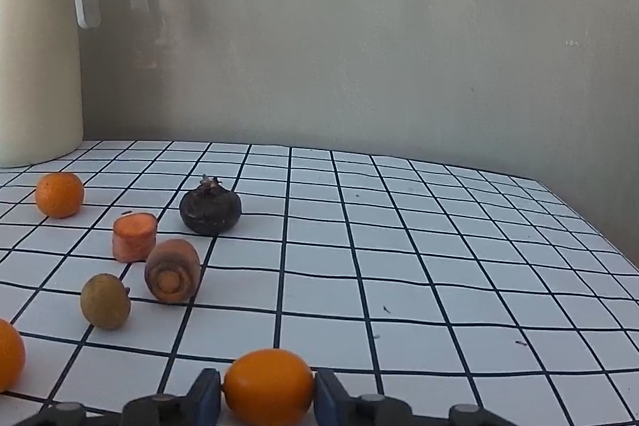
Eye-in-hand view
A rangefinder aimed at the dark round fruit located at (211, 208) accidentally measured the kiwi-like fruit located at (104, 298) instead. Is the resulting reading for the dark round fruit located at (211, 208) too low or too high?
too low
From the camera's angle, does the small orange located at (60, 192) head right if it's pushed at the orange fruit located at (270, 384)?
yes
Zoomed in at the top of this image and scrolling down, which of the orange fruit located at (270, 384) or the kiwi-like fruit located at (104, 298) comes into view first?
the kiwi-like fruit
If the robot pushed the dark round fruit located at (211, 208) sideways toward the kiwi-like fruit located at (104, 298), would it push to the left or right, as seen by the camera?
left
In the camera's view, should the gripper head left or right to get from the orange fruit located at (270, 384) to the small orange located at (60, 192)?
left
Excluding the object nearer the left edge of the view, which one remains, the kiwi-like fruit located at (104, 298) or the dark round fruit located at (211, 208)?
the dark round fruit
